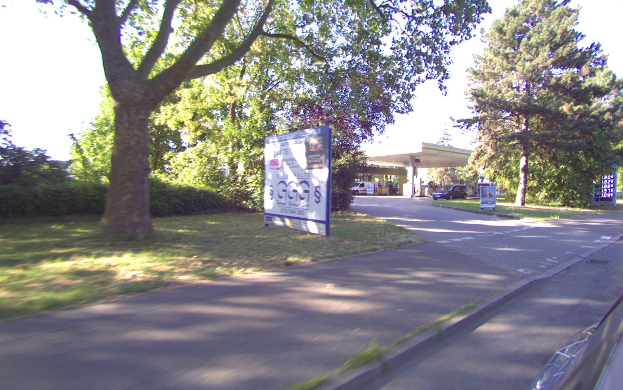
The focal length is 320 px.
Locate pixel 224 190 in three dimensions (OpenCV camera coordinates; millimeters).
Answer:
(-4075, -13, 15874)

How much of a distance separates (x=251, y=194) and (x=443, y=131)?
53.3m

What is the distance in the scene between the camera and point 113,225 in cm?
738

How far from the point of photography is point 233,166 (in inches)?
737

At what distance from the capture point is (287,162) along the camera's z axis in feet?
32.2

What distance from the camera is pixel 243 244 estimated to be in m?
7.62

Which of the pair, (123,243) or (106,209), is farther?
(106,209)

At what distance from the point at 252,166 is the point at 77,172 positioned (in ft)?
26.7

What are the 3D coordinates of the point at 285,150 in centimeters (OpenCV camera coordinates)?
(-67, -121, 993)

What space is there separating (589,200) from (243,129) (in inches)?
1152

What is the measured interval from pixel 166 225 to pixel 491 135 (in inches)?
927

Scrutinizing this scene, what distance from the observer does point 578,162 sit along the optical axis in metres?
25.9

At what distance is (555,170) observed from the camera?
26352mm

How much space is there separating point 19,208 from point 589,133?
108 feet

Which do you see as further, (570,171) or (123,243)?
(570,171)

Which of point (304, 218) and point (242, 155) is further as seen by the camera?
point (242, 155)

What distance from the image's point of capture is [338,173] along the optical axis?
17.0 m

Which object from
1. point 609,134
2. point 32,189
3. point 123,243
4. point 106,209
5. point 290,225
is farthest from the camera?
point 609,134

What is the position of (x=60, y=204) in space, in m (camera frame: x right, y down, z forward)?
(-8.97, 0.48, 11.70)

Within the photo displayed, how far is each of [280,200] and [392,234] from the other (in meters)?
3.51

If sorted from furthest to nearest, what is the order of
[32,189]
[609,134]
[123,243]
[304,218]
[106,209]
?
[609,134], [32,189], [304,218], [106,209], [123,243]

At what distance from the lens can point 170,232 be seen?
8.92 m

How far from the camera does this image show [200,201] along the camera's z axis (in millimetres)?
14916
